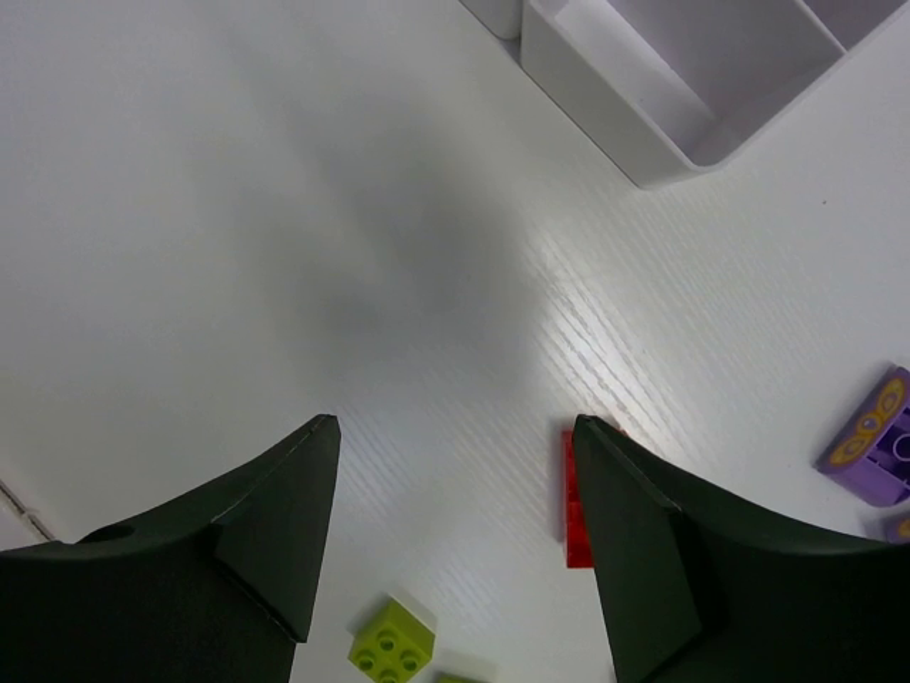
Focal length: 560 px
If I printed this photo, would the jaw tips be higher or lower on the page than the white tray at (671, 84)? Lower.
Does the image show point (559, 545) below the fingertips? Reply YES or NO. YES.
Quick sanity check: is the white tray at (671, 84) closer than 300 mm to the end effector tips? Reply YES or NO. YES.
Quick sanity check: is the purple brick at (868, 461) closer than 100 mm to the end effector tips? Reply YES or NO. NO.
